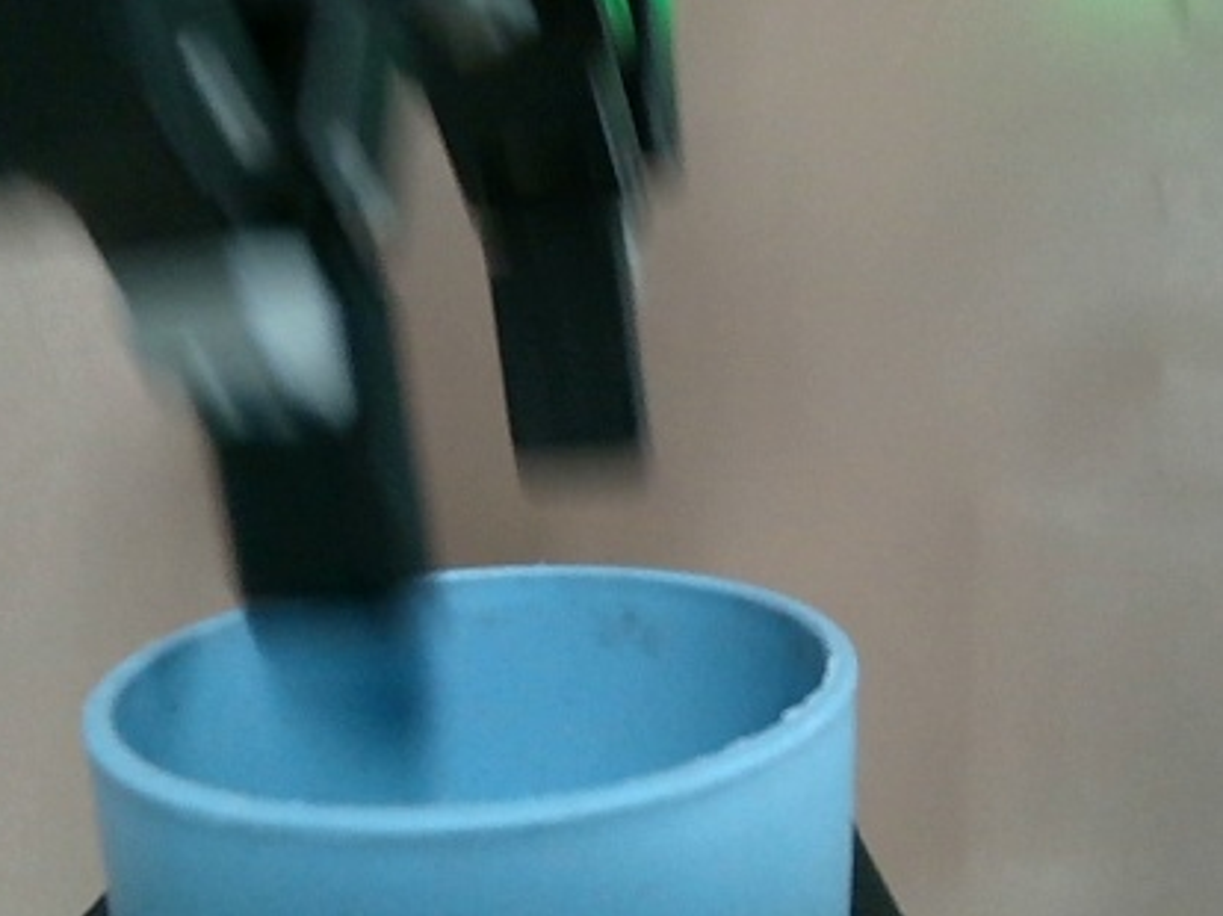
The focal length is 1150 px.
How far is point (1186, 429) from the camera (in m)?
0.608
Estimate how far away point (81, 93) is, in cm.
10.2
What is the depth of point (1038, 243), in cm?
59.5
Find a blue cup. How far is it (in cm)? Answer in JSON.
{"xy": [480, 852], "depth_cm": 8.8}
